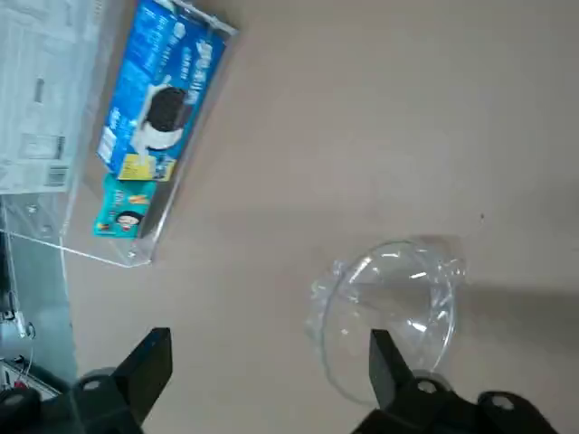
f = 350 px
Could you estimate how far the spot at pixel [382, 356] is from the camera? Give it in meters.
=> 0.117 meters
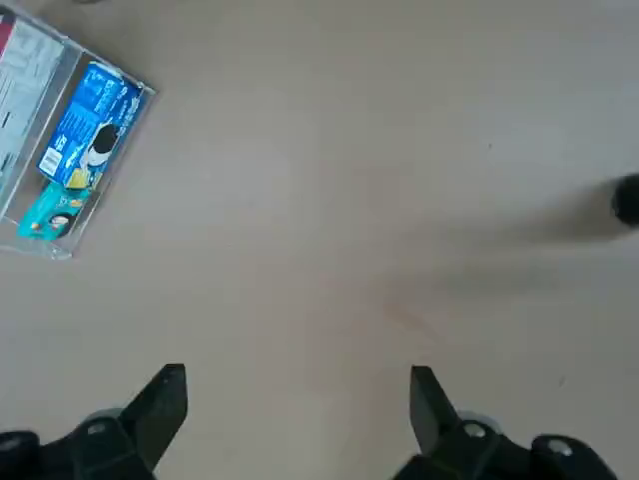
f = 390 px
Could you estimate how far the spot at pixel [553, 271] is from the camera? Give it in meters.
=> 0.607 meters
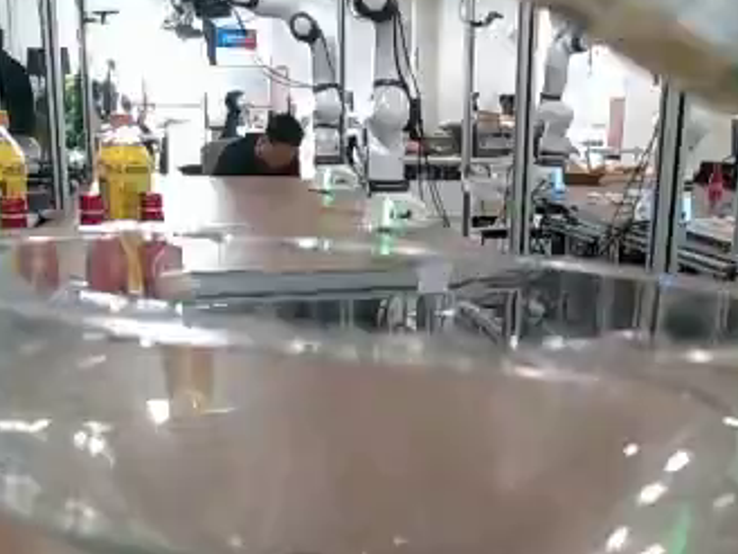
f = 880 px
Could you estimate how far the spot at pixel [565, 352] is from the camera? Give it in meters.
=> 0.089 meters
